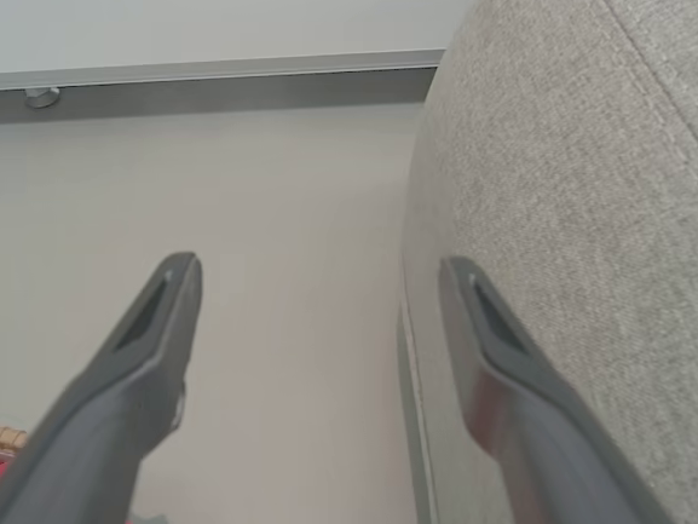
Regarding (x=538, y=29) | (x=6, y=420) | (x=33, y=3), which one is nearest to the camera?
(x=538, y=29)

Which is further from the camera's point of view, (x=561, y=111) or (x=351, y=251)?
(x=351, y=251)

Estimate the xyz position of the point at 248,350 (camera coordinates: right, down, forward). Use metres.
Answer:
(-0.080, 0.070, 0.470)

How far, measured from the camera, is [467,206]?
0.22 metres

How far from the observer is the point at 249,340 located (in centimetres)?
47.5

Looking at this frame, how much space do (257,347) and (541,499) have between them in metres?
0.41

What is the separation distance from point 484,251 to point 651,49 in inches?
3.04

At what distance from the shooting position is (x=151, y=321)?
3.57 inches

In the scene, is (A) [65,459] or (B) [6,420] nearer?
(A) [65,459]

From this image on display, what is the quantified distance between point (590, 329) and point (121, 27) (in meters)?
0.52

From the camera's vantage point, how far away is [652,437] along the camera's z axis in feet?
0.43

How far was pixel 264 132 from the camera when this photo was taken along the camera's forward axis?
615 mm

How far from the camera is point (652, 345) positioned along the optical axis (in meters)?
0.14

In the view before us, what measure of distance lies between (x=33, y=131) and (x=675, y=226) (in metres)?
0.65

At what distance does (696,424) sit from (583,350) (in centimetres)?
3.1

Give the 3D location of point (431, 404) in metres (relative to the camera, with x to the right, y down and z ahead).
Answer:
(0.038, 0.066, 0.287)

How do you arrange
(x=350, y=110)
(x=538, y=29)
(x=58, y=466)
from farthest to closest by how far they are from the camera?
1. (x=350, y=110)
2. (x=538, y=29)
3. (x=58, y=466)

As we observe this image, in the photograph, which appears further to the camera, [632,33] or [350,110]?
[350,110]

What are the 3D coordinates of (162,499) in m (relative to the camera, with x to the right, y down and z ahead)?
(-0.127, 0.162, 0.405)

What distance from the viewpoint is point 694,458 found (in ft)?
0.41

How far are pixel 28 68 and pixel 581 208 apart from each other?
0.57 metres

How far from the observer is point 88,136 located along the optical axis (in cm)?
61.3

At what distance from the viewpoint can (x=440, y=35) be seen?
0.56 m
